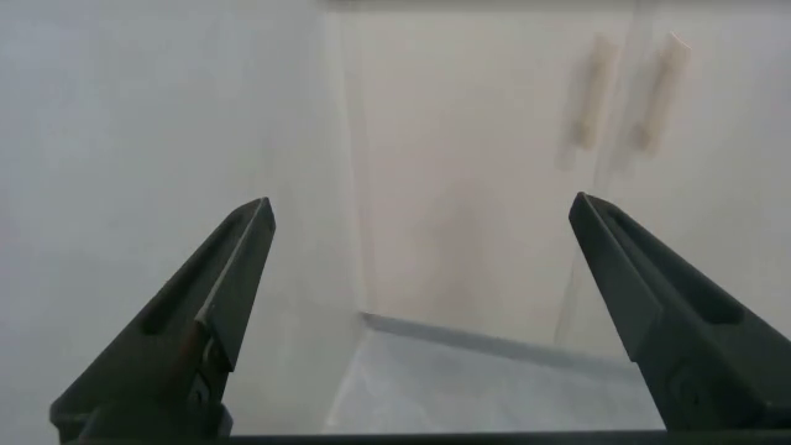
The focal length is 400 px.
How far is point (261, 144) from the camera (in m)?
0.519
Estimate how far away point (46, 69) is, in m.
0.292
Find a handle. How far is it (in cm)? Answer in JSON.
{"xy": [674, 57], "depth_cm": 52.5}
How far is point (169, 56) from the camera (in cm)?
38.7
